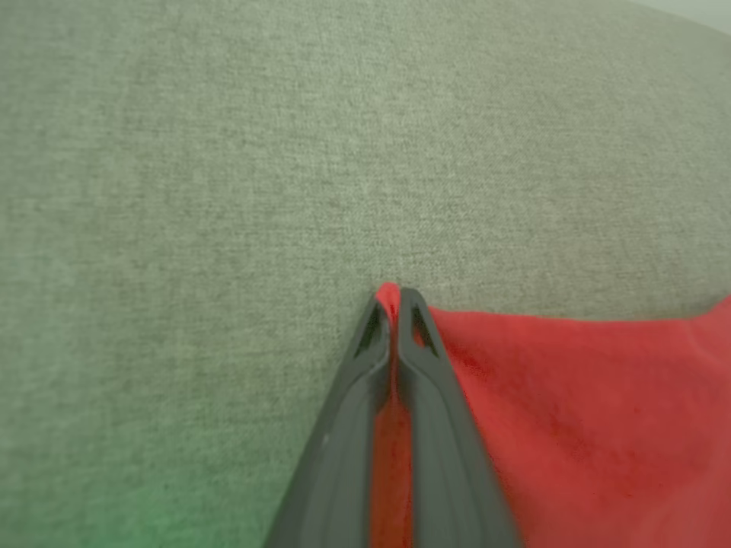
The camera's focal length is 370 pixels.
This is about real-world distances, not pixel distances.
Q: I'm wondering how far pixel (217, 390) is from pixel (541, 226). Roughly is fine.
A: Going straight from pixel (541, 226) to pixel (217, 390) covers 108 millimetres.
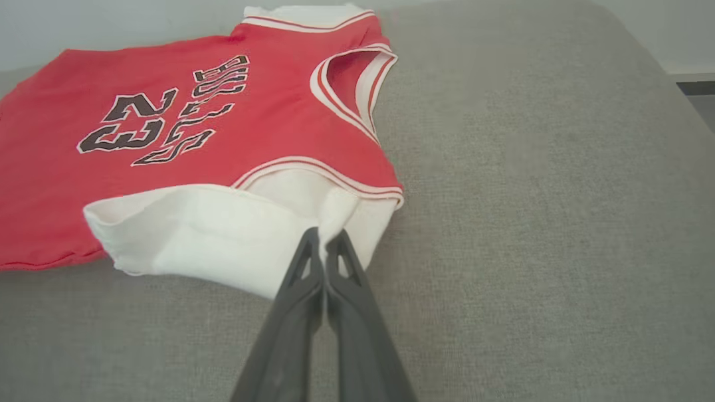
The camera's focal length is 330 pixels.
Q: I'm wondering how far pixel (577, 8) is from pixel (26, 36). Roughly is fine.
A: Going straight from pixel (26, 36) to pixel (577, 8) covers 922 millimetres.
